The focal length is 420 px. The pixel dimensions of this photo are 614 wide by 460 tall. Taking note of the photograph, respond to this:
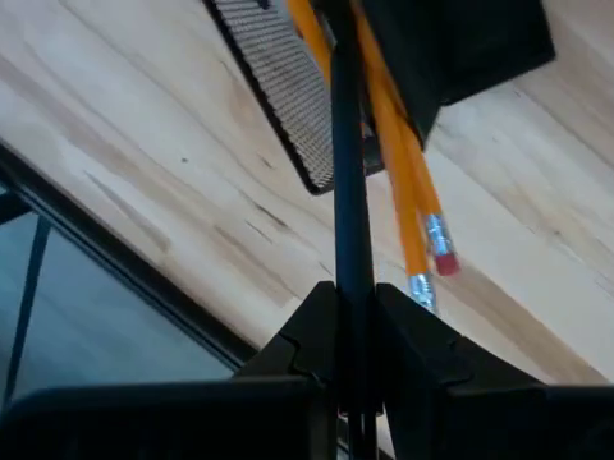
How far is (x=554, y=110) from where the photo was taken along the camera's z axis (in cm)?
21.2

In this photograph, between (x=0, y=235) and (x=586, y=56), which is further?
(x=0, y=235)

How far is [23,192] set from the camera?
41.2 centimetres

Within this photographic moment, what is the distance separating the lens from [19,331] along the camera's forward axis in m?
2.65

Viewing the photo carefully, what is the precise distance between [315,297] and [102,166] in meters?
0.34

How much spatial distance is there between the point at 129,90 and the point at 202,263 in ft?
0.51

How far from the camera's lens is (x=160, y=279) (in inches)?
16.21

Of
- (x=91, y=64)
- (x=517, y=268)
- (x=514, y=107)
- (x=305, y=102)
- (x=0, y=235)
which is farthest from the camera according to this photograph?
(x=0, y=235)

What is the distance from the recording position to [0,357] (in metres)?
2.95

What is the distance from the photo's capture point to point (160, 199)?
36.3 cm

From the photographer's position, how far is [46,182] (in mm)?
412

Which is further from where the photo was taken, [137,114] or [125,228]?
[125,228]

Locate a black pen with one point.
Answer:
[349, 192]

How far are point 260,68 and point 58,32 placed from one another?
24.2 cm

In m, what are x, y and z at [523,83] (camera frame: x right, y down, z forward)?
(0.114, -0.077, 0.212)

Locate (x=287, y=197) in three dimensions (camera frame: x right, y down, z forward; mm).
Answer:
(-14, -24, 309)

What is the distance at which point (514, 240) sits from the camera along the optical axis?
0.26 meters

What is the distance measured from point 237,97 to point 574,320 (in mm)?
272
